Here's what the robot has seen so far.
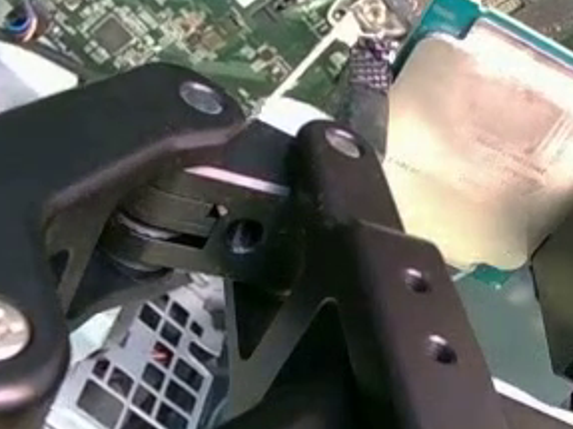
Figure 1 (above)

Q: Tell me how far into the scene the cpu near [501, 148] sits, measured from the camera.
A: 139 mm.
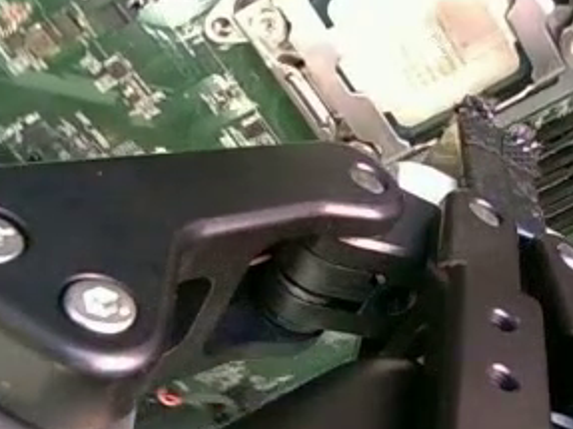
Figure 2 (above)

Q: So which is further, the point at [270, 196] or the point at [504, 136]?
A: The point at [504, 136].
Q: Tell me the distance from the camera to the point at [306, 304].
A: 110 mm.
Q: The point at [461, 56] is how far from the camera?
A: 208 mm.
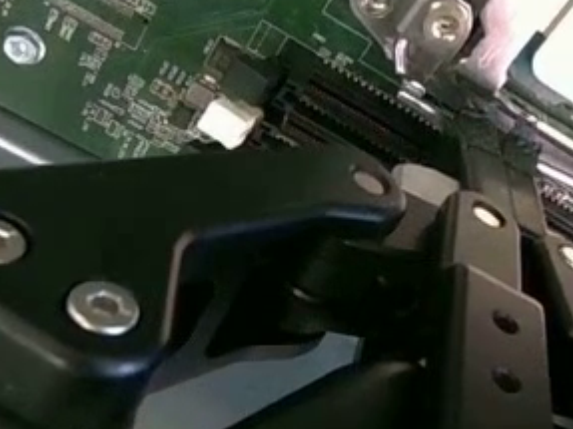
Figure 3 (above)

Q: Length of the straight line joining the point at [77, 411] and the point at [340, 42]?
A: 97 mm.
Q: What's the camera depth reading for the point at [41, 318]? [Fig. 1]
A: 69 mm.
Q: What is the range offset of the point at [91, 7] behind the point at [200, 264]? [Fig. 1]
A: 196 mm.
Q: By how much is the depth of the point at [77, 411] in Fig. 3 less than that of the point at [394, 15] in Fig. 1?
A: 205 mm.
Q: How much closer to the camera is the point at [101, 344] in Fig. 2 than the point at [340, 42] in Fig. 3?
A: 81 mm.
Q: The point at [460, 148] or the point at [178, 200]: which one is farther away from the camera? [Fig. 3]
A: The point at [460, 148].
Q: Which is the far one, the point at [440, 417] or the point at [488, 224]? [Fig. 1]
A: The point at [488, 224].
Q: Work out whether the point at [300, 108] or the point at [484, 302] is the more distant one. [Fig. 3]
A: The point at [300, 108].
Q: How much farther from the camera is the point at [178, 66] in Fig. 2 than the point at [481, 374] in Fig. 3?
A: 148 mm.
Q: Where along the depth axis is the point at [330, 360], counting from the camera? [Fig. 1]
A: 87 mm.
